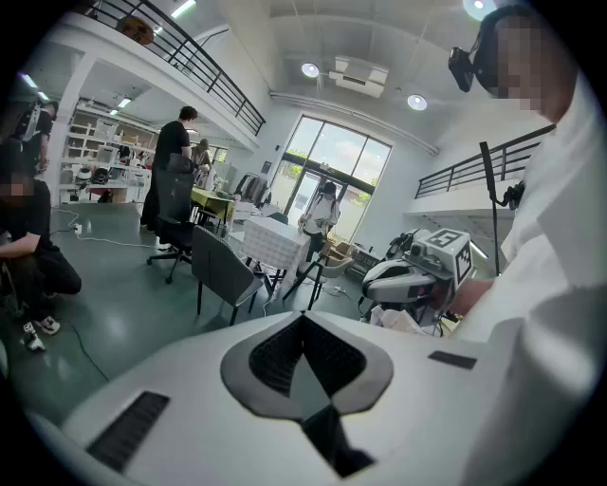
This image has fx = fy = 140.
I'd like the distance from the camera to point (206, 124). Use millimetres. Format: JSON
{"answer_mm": 3218}
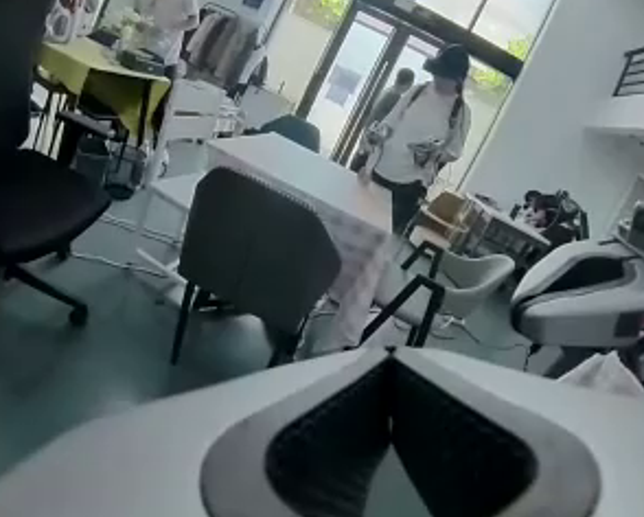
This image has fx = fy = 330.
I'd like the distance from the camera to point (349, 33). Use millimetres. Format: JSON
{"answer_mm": 3852}
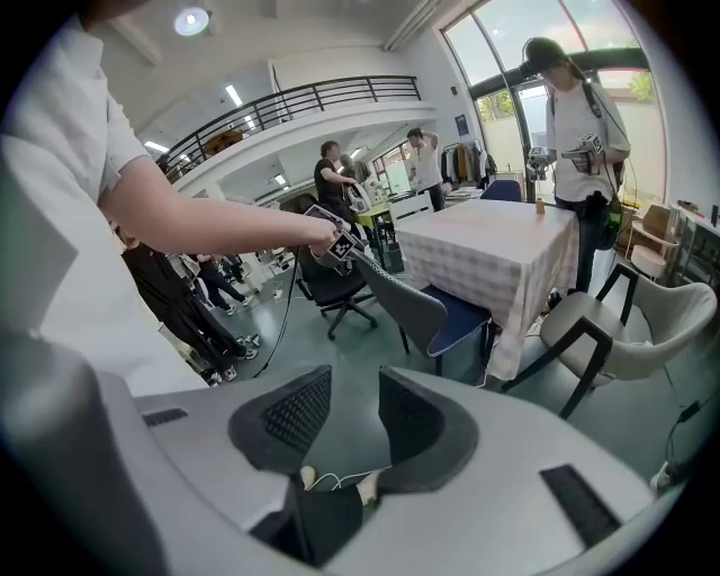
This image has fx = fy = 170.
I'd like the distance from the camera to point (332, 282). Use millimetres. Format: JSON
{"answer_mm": 1308}
